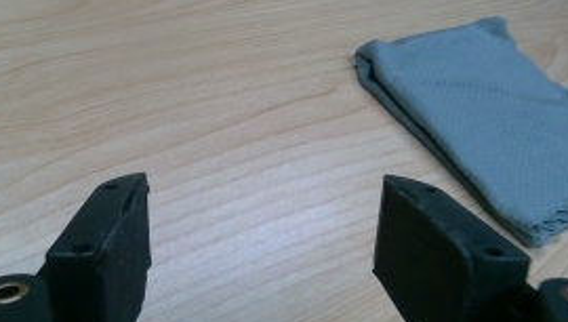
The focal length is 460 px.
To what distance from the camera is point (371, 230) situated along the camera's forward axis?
176mm

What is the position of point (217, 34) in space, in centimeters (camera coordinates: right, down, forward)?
(-3.4, -6.4, 23.1)

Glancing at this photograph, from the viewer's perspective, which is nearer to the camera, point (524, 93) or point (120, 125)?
point (120, 125)

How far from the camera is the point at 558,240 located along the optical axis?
0.203 meters

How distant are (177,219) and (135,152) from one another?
3.3 centimetres

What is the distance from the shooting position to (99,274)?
0.064 meters

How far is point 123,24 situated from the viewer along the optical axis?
0.214m

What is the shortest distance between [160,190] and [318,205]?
60 millimetres

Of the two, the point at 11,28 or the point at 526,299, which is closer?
the point at 526,299

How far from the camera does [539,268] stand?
18.9 cm

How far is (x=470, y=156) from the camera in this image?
21.7cm

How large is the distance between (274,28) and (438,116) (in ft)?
0.310

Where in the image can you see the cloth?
(497, 121)

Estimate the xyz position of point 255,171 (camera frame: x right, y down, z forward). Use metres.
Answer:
(-0.012, 0.004, 0.178)

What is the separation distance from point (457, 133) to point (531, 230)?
5.4 cm

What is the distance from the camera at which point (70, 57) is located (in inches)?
7.43

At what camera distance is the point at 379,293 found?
0.159 m

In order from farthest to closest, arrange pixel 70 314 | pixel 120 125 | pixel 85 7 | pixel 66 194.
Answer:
pixel 85 7, pixel 120 125, pixel 66 194, pixel 70 314
